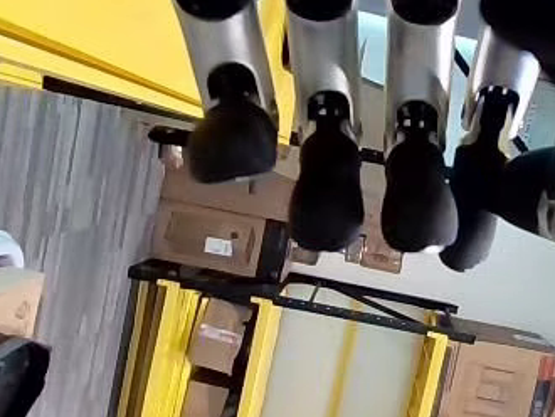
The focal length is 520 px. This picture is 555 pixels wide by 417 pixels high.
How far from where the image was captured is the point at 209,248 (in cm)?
201.8

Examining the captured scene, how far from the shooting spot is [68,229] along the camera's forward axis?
154.1cm

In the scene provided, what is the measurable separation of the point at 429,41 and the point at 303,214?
0.054 metres

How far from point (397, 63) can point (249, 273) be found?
190.3cm

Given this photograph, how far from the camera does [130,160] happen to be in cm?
180.1

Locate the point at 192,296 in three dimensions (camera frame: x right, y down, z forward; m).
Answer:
(-0.297, 0.319, 1.985)

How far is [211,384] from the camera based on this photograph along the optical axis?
2.049m

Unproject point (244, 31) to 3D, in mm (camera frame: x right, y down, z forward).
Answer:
(-7, -41, 123)

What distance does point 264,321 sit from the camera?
1977 mm

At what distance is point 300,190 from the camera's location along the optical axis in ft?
0.440

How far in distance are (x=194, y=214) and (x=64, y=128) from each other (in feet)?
2.166

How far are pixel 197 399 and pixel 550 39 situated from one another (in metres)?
2.138

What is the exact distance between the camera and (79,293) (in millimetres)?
1679

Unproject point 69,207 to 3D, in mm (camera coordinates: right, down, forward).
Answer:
(-536, -3, 1524)

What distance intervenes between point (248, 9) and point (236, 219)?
187.3 cm

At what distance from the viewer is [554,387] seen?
6.327ft

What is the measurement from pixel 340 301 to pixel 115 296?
862 millimetres

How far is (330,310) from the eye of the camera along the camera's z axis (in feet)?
6.285
